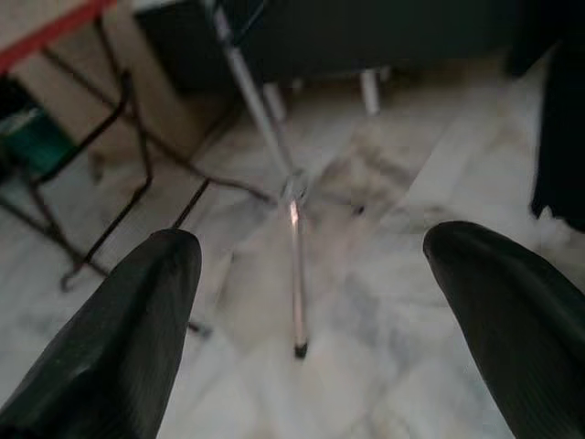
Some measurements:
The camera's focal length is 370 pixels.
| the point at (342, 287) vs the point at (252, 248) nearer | the point at (342, 287) |
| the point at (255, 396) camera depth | 805 millimeters |
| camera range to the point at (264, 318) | 930 millimeters |
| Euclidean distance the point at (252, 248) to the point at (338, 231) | 262 millimeters |
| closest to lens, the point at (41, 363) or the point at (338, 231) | the point at (41, 363) |
